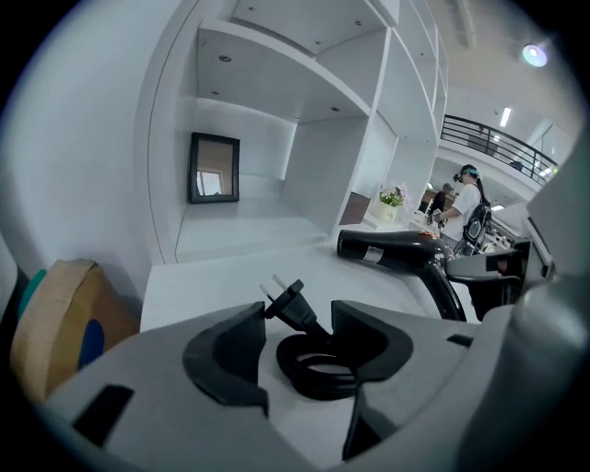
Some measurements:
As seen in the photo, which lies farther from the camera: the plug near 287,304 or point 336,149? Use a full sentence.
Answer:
Between point 336,149 and the plug near 287,304, the one that lies farther from the camera is point 336,149.
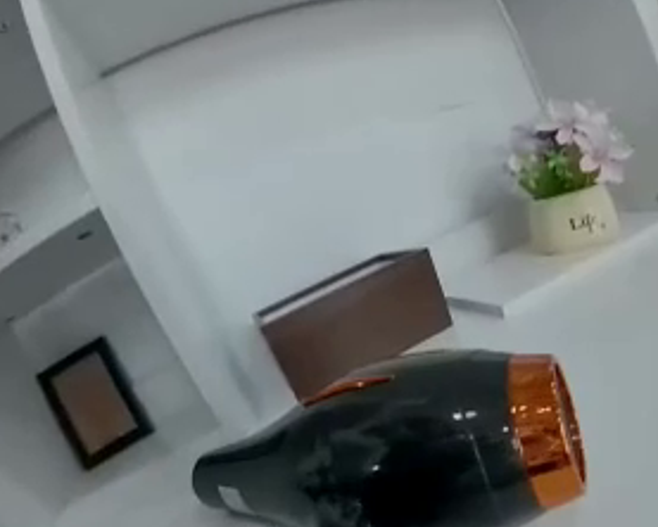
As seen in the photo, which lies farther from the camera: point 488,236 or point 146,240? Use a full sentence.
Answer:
Between point 146,240 and point 488,236, the one that lies farther from the camera is point 488,236.
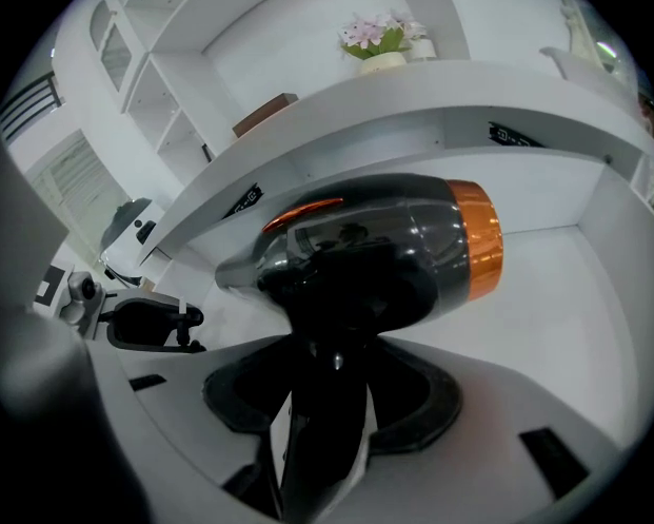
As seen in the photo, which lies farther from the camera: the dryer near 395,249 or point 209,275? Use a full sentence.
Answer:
Between point 209,275 and the dryer near 395,249, the one that lies farther from the camera is point 209,275.
